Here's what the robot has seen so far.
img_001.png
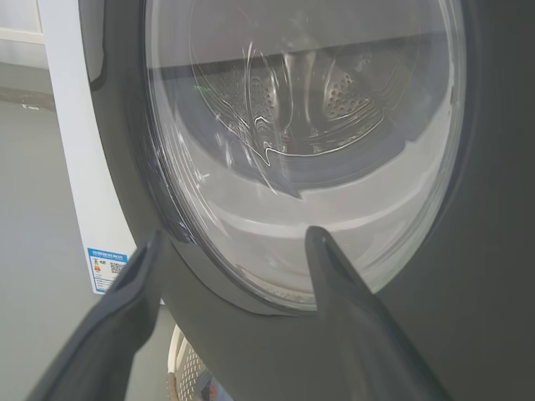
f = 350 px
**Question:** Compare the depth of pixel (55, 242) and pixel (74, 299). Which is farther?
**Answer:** Pixel (55, 242).

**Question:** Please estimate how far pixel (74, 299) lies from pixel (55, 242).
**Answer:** 166 mm.

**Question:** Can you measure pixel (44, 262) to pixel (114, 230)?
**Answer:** 272 mm.

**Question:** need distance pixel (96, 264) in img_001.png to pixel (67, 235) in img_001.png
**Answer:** 232 mm.

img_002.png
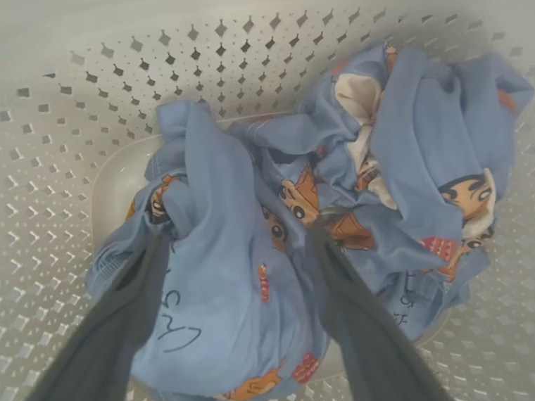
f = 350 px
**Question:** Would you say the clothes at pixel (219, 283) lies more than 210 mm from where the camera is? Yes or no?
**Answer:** No.

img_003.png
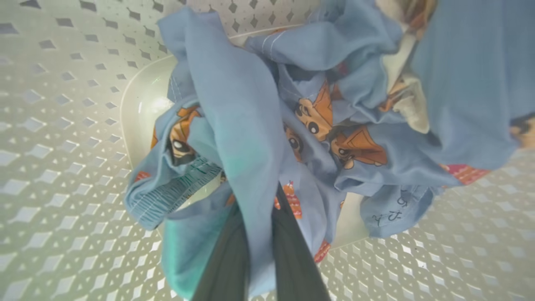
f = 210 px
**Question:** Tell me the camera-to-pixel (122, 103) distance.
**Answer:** 136 mm.

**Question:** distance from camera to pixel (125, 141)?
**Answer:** 143 mm.

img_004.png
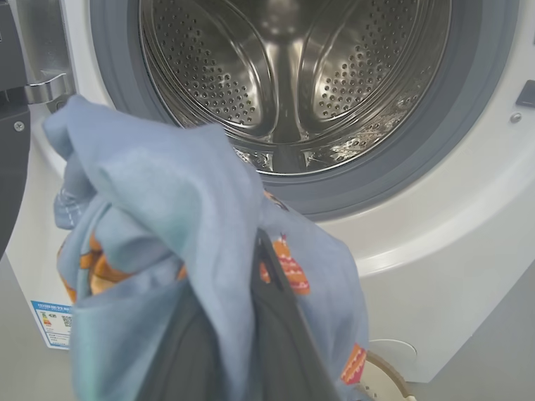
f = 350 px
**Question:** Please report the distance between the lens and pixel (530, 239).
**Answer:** 358 mm.

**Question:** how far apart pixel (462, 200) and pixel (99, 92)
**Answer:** 346 mm.

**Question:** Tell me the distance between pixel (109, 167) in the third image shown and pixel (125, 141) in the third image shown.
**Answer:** 20 mm.

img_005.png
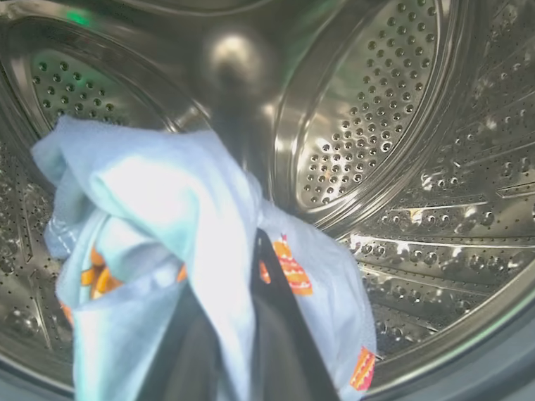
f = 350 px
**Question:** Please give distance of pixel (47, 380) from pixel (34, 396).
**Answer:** 9 mm.

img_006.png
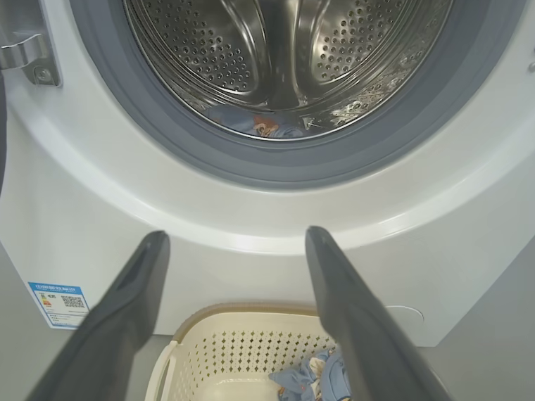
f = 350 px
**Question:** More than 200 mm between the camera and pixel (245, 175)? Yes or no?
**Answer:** Yes.

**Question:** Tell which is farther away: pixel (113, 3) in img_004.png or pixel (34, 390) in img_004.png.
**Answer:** Pixel (34, 390) in img_004.png.

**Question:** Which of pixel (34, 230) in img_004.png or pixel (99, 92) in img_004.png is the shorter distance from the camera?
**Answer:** Pixel (99, 92) in img_004.png.

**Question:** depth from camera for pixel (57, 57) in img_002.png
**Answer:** 115 mm.

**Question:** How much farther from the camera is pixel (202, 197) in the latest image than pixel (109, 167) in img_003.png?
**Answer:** 208 mm.

